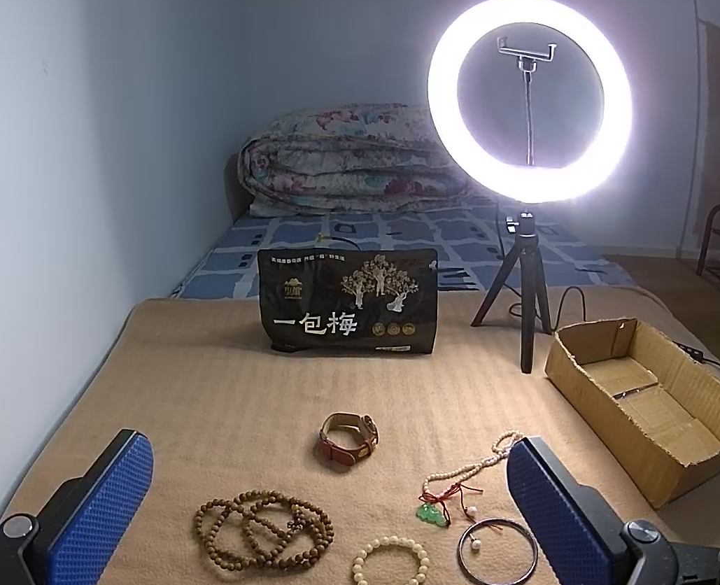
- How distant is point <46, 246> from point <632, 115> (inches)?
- 29.4 inches.
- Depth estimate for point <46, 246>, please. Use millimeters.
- 434 millimeters.
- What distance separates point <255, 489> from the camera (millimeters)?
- 365 millimeters.
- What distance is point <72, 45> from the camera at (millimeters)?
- 434 millimeters.
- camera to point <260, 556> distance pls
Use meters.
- 0.289 meters.
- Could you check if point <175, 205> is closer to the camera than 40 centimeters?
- No.
